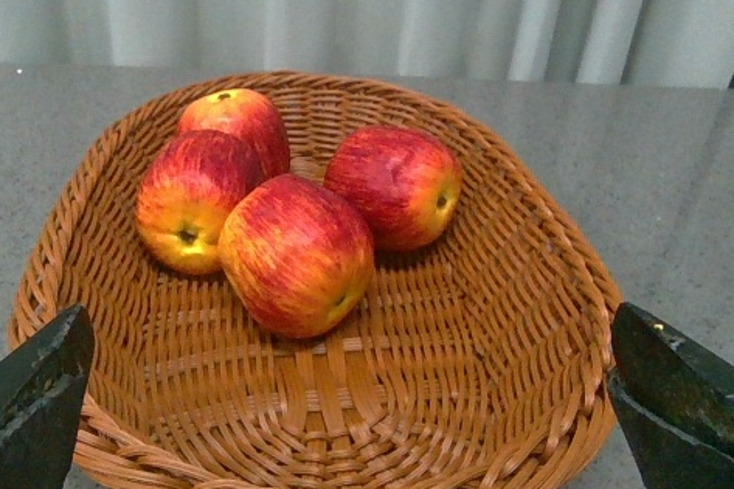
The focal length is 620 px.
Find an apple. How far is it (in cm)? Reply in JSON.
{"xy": [295, 246], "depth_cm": 26.0}
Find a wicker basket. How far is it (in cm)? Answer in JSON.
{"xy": [419, 424], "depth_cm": 25.1}
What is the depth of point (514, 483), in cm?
17.1
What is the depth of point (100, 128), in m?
0.517
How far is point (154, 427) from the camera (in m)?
0.244
